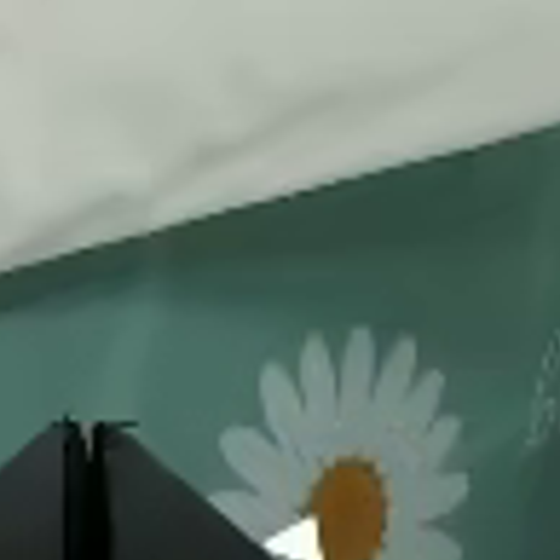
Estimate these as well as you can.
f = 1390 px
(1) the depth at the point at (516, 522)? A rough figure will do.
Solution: 49 cm
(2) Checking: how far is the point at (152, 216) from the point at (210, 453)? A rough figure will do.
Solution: 7 cm
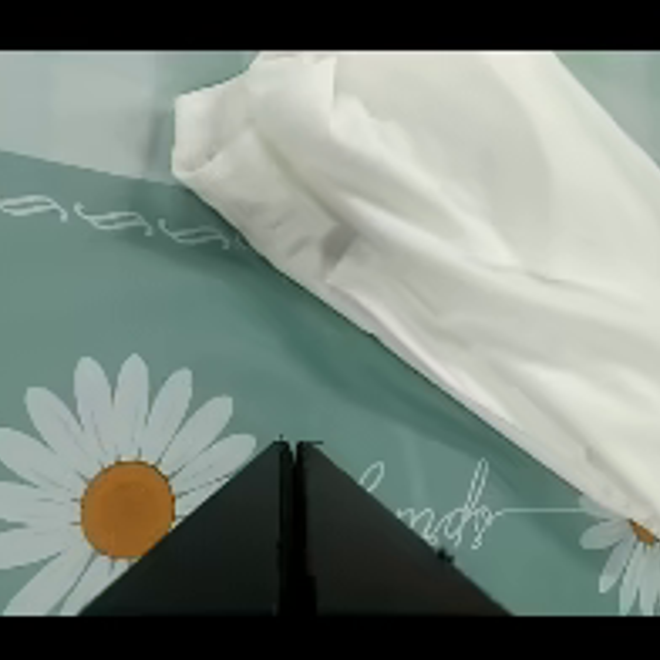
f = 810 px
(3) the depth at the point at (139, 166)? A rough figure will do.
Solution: 33 cm
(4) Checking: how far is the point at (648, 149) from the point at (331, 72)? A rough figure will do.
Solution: 23 cm
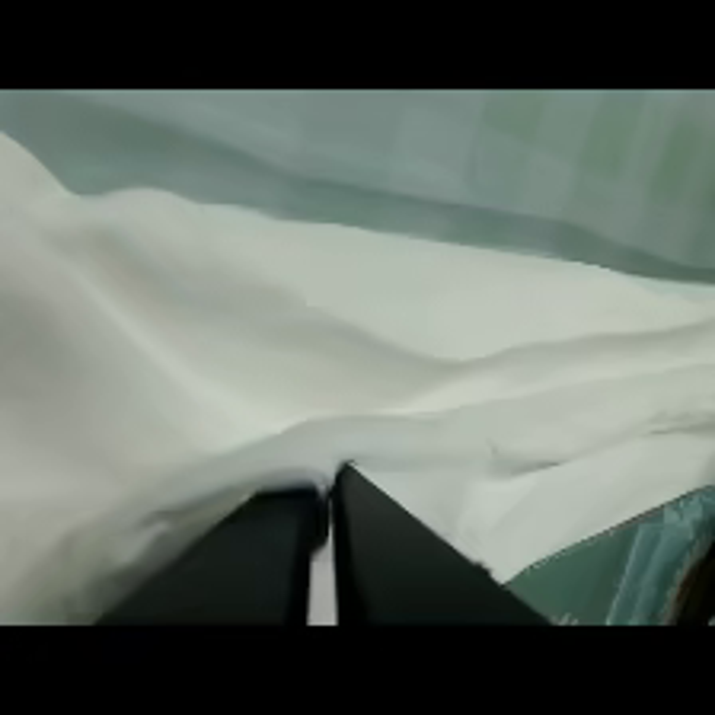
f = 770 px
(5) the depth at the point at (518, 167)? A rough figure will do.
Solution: 29 cm
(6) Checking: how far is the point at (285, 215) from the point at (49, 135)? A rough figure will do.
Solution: 7 cm
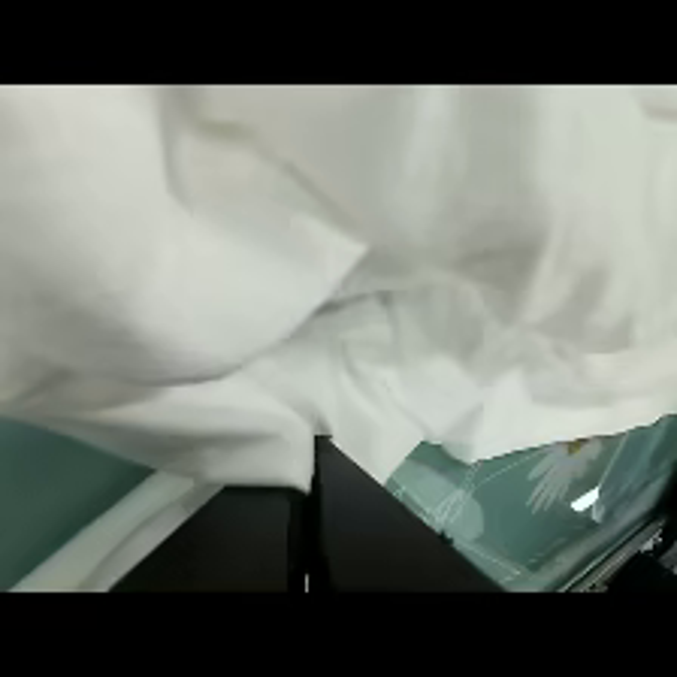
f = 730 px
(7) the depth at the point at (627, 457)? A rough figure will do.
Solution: 54 cm
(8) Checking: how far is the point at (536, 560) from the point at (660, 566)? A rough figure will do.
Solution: 27 cm
